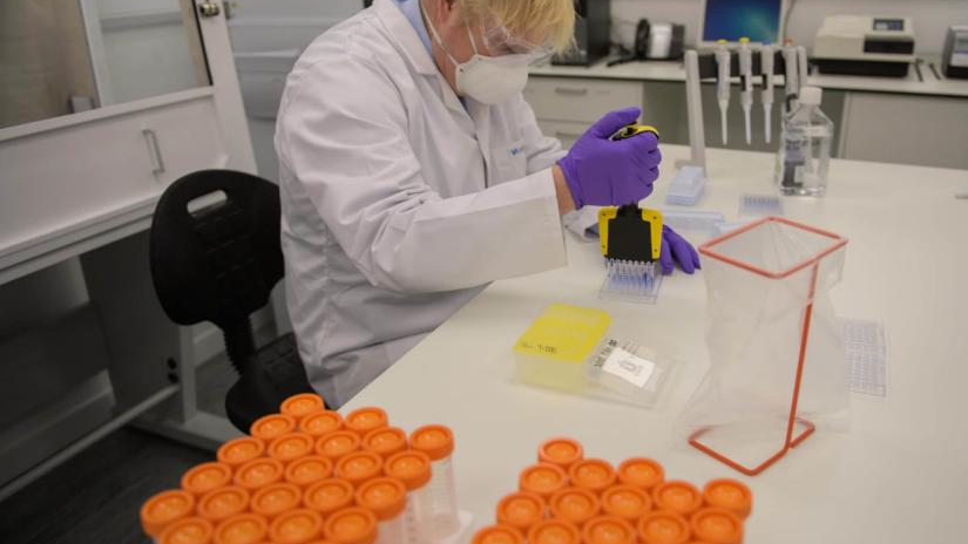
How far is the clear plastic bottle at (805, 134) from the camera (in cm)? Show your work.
Endpoints: (813, 85), (799, 196)
True size: about 25.8 cm
Size in pixels = sqrt((813 - 799)^2 + (196 - 85)^2) = 112 px
Focal length: about 720 px
Depth = focal length * true size / size in pixels = 720 * 25.8 / 112 = 165.9 cm
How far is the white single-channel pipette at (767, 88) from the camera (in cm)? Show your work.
Endpoints: (768, 44), (767, 144)
True size: about 24.0 cm
Size in pixels = sqrt((768 - 767)^2 + (144 - 44)^2) = 100 px
Depth = focal length * true size / size in pixels = 720 * 24.0 / 100 = 172.8 cm
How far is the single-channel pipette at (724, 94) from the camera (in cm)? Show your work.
Endpoints: (723, 43), (727, 143)
True size: about 24.0 cm
Size in pixels = sqrt((727 - 723)^2 + (143 - 43)^2) = 100 px
Depth = focal length * true size / size in pixels = 720 * 24.0 / 100 = 172.8 cm
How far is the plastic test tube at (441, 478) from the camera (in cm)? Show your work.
Endpoints: (422, 425), (453, 532)
True size: about 10.2 cm
Size in pixels = sqrt((453 - 422)^2 + (532 - 425)^2) = 111 px
Depth = focal length * true size / size in pixels = 720 * 10.2 / 111 = 66.2 cm
